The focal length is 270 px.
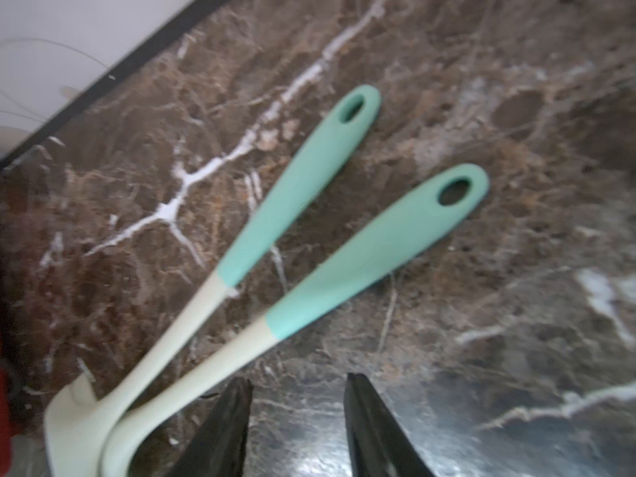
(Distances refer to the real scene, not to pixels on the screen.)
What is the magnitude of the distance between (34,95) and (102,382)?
243 mm

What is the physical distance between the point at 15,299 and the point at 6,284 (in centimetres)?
2.2

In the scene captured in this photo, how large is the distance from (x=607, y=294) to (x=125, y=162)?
0.865 ft

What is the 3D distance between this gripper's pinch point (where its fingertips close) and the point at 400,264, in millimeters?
60

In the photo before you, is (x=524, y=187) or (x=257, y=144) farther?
(x=257, y=144)

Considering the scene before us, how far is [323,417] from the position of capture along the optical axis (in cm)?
14.2

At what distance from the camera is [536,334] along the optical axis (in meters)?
0.11

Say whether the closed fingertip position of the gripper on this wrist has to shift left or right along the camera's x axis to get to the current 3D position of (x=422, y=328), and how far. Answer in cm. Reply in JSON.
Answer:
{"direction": "right", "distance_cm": 5.3}

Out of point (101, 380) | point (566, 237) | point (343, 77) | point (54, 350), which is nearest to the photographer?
point (566, 237)

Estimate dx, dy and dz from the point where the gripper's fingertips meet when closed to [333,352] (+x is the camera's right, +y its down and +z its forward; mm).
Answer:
(14, 4, 43)

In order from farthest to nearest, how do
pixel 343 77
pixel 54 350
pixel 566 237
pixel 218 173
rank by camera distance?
pixel 54 350
pixel 218 173
pixel 343 77
pixel 566 237

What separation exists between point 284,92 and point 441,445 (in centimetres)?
17.4

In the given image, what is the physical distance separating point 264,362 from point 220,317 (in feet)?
0.12

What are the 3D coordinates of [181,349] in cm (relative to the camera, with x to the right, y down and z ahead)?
(-9.2, 7.0, 17.4)

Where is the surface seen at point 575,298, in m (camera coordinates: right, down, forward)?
(0.094, 0.021, 0.106)

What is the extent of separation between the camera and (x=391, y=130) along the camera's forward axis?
0.401 feet

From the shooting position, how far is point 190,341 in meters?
0.17

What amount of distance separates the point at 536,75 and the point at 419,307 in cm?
9.4

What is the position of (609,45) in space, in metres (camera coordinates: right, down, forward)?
(0.099, -0.062, 0.098)

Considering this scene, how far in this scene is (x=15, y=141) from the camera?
0.837 feet

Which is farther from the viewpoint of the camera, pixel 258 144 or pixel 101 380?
pixel 101 380

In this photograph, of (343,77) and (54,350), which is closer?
(343,77)

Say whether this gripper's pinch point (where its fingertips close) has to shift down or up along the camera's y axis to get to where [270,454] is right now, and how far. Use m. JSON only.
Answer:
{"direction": "down", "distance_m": 0.068}

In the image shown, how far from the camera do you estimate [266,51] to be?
0.460 feet

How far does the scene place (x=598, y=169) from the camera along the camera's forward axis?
10.1 centimetres

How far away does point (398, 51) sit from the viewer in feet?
0.39

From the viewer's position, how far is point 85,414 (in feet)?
0.49
